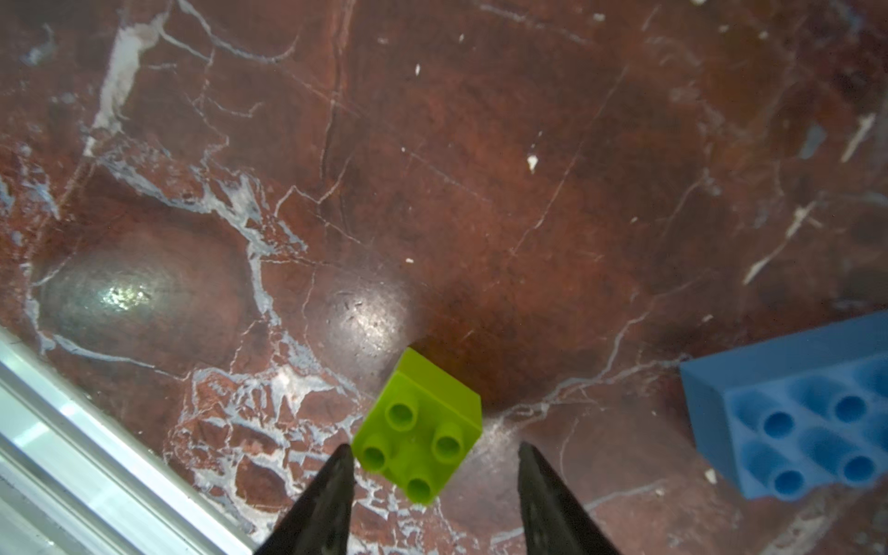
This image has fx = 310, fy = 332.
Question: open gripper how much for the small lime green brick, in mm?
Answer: About 30 mm, judging by the image.

